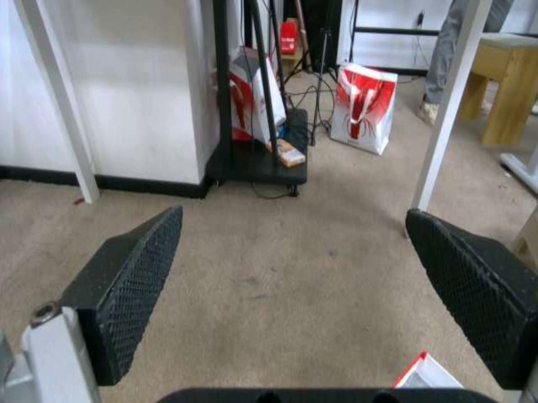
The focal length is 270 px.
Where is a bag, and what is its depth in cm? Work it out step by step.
Location: (365, 90)
Opposite edges: (335, 105), (392, 112)
Span in pixels = sqrt((392 - 335)^2 + (112 - 105)^2) = 57 px
Physical span ≈ 28.8 cm
Distance = focal length * physical span / span in pixels = 270 * 28.8 / 57 = 136.4 cm
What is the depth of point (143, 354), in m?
0.625
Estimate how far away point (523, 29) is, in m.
2.341
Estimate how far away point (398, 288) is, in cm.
78.6
